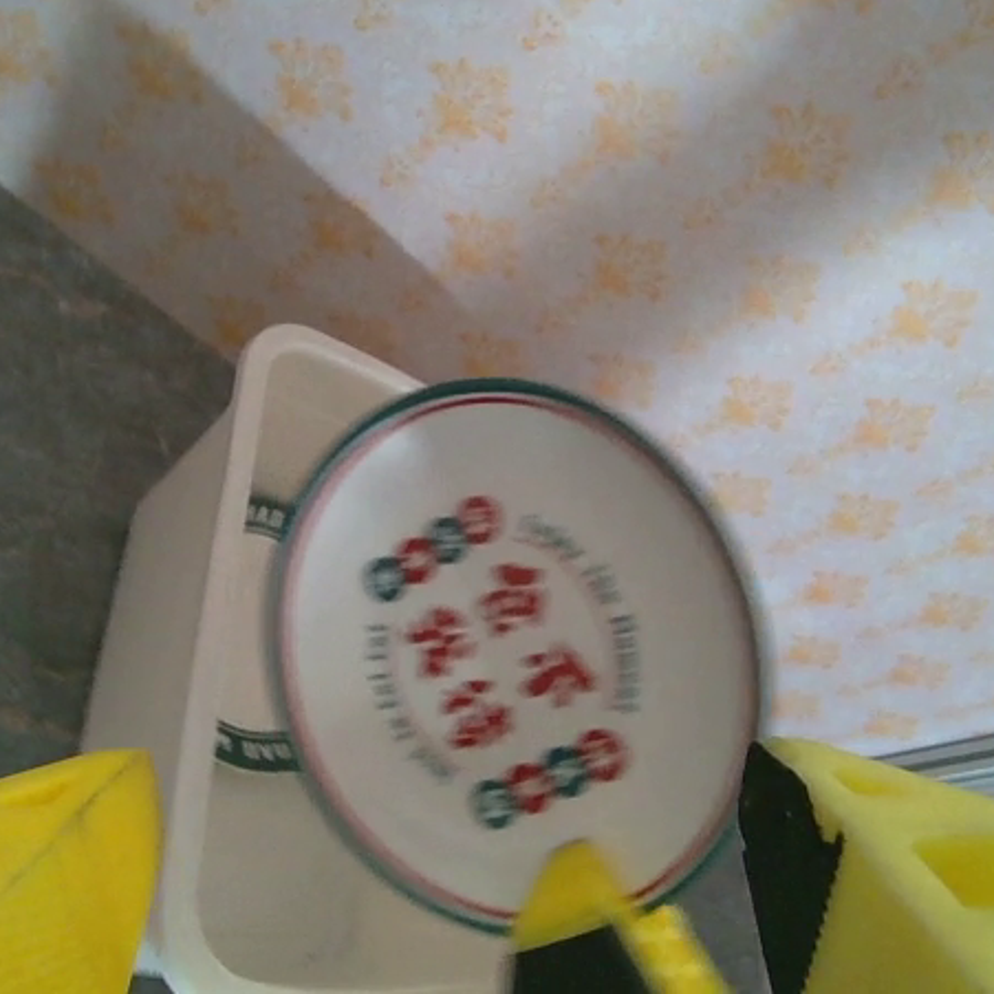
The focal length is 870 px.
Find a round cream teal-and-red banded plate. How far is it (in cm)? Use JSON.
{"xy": [514, 629], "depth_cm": 29.1}
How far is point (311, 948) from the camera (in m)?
0.518
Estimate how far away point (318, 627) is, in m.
0.320
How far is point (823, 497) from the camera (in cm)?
65.7
